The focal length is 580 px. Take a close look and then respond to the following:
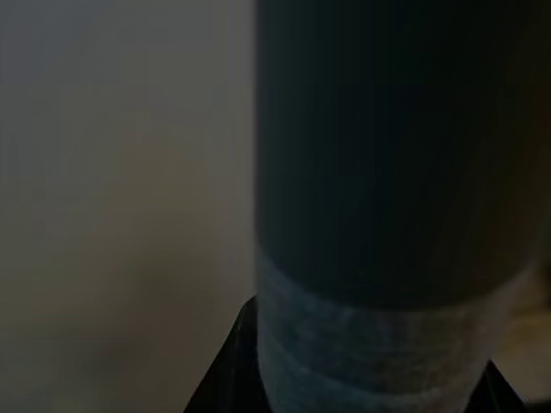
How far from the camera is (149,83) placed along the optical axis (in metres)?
0.329

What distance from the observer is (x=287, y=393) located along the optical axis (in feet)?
0.203

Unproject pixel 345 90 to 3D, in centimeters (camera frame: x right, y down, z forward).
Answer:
(0.6, -0.9, 4.8)

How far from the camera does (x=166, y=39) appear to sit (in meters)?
0.313

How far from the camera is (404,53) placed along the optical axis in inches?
1.78

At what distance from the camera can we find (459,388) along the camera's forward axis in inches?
2.36

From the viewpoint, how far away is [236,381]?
7.0 cm

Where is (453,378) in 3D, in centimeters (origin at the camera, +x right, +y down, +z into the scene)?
(1.8, 1.8, 5.8)

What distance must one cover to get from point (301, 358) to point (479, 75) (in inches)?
1.23

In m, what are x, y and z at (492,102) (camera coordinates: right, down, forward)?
(0.017, -0.008, 0.046)

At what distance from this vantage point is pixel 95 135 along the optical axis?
0.347 m

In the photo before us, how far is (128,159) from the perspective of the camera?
362mm

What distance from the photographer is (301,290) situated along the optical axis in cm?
5.5

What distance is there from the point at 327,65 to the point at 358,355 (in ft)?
0.088
